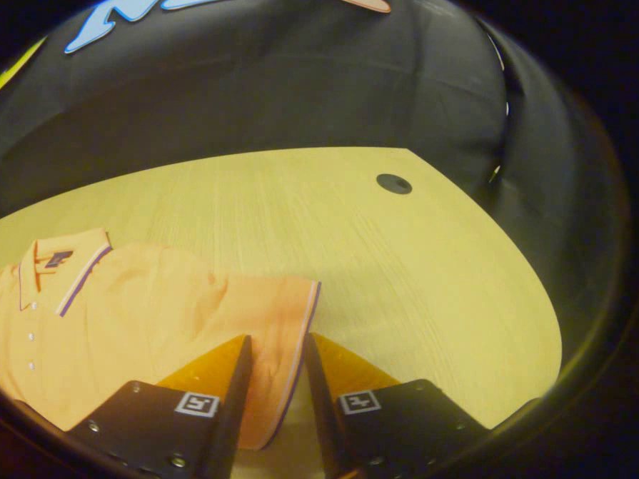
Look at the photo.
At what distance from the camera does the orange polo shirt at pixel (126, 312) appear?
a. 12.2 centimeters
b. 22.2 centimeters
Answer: a
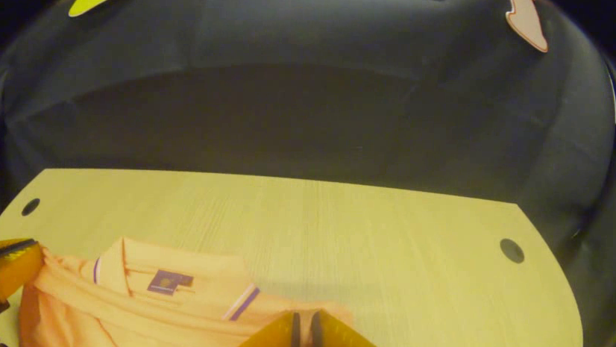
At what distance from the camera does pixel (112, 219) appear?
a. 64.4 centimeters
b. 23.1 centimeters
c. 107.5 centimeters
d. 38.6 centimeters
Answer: b
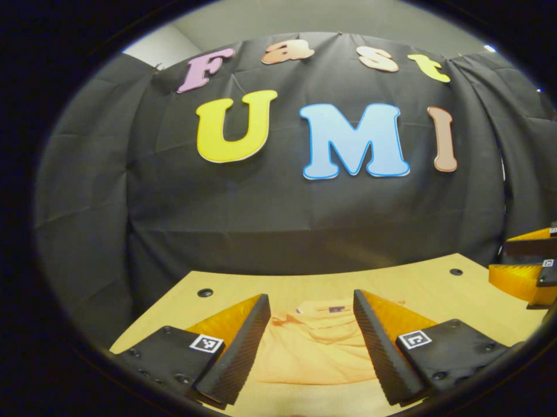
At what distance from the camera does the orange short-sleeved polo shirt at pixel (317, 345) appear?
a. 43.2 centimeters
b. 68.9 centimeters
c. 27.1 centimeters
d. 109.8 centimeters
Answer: c
